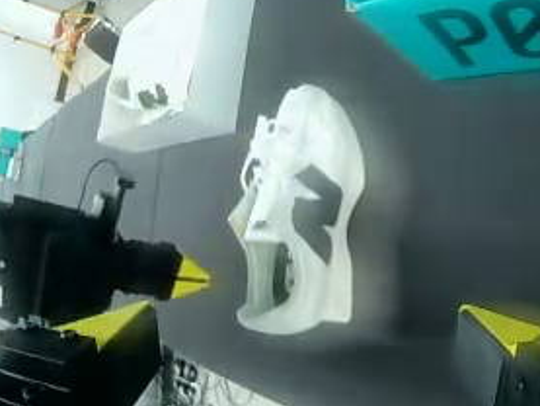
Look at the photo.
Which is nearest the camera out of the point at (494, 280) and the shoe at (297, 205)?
The point at (494, 280)
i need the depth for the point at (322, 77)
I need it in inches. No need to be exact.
About 21 in
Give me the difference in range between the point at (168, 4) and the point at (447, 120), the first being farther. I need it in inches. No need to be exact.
About 13 in
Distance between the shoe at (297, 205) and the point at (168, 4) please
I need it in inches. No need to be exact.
About 21 in
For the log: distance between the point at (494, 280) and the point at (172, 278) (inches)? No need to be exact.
About 11 in
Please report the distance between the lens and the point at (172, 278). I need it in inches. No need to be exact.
About 13 in
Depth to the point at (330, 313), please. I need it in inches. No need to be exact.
About 17 in
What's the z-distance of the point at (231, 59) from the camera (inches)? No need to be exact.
About 24 in
